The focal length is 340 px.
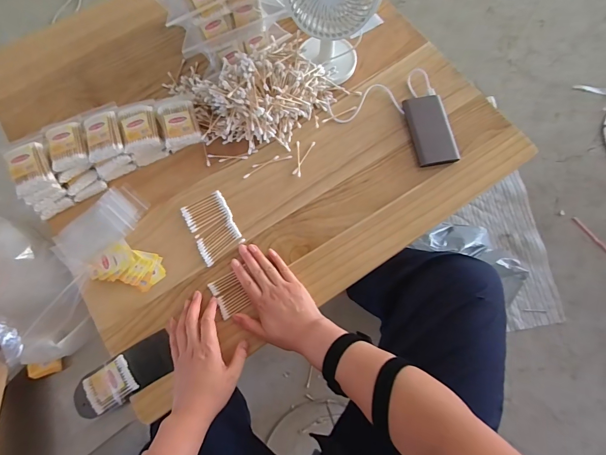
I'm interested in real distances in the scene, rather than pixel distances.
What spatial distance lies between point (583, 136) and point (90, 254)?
147.6 cm

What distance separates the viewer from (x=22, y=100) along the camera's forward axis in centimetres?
62.8

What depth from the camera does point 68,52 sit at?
0.637 meters

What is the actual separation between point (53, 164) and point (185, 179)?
0.197 meters

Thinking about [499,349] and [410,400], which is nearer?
[410,400]

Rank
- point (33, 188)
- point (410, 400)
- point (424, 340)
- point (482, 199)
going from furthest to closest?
point (482, 199), point (33, 188), point (424, 340), point (410, 400)

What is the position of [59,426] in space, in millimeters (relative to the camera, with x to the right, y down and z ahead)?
(-382, 312, 523)

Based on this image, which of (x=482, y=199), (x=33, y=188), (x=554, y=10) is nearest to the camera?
(x=33, y=188)

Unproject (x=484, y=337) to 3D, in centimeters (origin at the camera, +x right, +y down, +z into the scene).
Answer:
(24.5, 14.9, 46.4)

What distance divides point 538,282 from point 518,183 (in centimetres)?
32.0

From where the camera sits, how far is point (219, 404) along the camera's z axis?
0.436 metres

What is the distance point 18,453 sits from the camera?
0.545 metres

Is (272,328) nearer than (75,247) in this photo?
Yes

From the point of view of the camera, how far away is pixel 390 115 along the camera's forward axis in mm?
624

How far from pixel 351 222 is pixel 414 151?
0.174m

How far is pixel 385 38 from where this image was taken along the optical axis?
673 millimetres

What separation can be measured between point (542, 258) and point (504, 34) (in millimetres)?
855

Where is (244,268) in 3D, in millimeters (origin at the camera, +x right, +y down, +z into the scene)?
(-92, 64, 527)

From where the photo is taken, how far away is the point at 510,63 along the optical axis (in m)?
1.228

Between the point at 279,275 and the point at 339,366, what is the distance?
16.9 cm

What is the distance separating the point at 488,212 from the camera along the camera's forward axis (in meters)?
1.104

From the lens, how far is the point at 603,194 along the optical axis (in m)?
1.134

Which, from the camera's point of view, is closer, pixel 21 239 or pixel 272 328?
pixel 272 328
